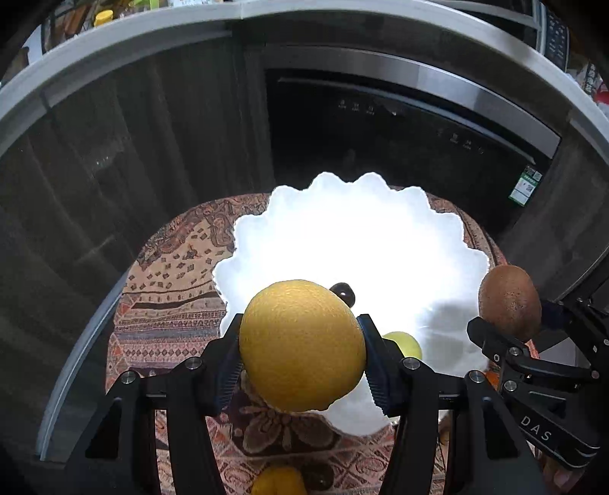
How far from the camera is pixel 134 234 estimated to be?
1.082 feet

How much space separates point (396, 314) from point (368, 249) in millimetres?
87

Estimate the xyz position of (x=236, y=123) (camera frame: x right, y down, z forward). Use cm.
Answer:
(-14.3, -29.7, 44.1)

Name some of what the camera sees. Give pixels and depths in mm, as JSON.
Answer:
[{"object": "white scalloped plate", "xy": [343, 236], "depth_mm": 288}, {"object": "round lemon", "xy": [303, 347], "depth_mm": 77}]

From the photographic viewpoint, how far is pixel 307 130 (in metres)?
0.45

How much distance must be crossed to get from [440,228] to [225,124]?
1.451ft

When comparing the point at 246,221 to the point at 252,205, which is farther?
the point at 252,205

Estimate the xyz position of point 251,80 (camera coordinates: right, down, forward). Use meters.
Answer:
(-0.109, -0.386, 0.392)

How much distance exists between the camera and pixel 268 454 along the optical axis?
158 mm

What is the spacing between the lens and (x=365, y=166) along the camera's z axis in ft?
1.50

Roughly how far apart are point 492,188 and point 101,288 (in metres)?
0.74

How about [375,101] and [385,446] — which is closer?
[385,446]

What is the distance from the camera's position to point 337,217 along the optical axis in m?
0.29

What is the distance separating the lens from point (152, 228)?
36.3 cm

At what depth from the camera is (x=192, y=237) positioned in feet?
1.03

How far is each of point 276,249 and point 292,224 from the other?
3.8cm

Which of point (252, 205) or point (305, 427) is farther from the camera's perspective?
point (252, 205)

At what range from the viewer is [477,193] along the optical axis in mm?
354
